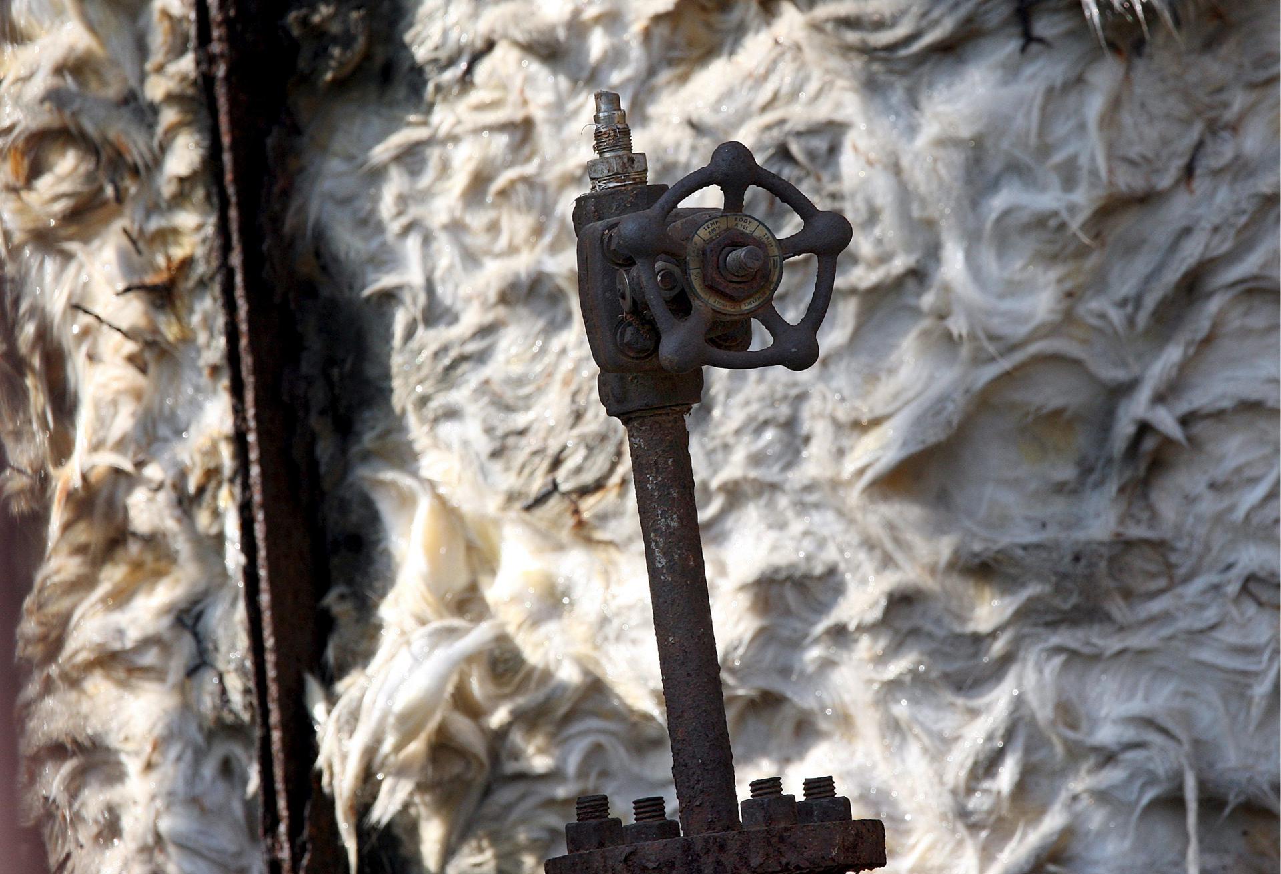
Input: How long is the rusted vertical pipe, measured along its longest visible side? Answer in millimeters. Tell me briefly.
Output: The real-world length of the rusted vertical pipe comes to approximately 155 millimeters.
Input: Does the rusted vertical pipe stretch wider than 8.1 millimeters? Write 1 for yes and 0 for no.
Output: 1
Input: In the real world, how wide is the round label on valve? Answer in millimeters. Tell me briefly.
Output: The round label on valve has a width of 37 millimeters.
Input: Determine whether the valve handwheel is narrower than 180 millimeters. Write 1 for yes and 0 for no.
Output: 1
